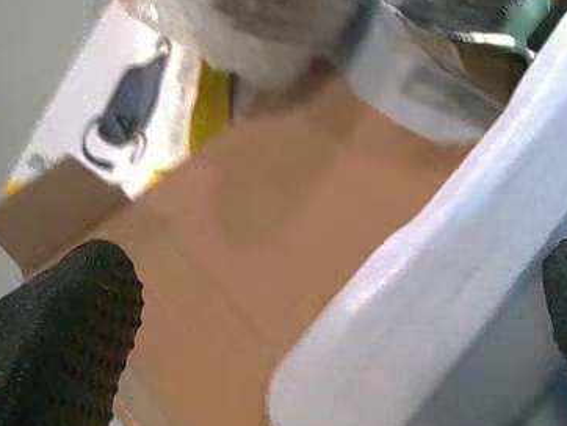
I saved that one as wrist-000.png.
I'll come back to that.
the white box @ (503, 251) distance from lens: 9.5 centimetres.
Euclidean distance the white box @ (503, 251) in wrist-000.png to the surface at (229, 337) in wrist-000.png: 11.9 centimetres.
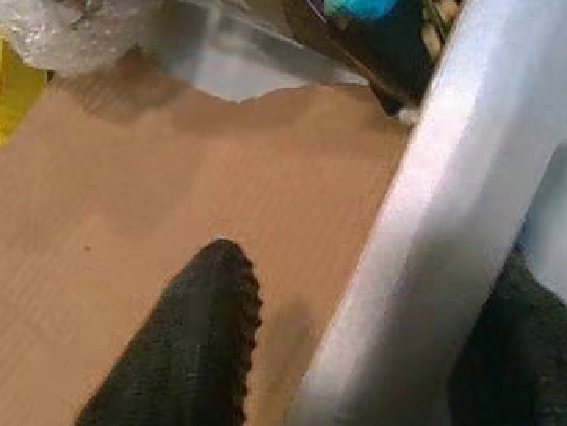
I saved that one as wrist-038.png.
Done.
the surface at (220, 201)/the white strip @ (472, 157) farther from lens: The surface at (220, 201).
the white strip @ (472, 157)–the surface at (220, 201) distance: 10.5 centimetres.
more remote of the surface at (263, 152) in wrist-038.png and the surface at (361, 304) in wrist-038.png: The surface at (263, 152) in wrist-038.png.
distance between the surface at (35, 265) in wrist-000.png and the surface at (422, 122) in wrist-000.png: 13.9 centimetres.
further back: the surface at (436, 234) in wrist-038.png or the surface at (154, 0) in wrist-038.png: The surface at (154, 0) in wrist-038.png.
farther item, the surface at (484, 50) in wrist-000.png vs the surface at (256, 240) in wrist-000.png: The surface at (256, 240) in wrist-000.png.
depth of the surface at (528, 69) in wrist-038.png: 6.9 centimetres.
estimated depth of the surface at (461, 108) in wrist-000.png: 19.5 centimetres.
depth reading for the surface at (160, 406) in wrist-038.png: 6.6 centimetres.
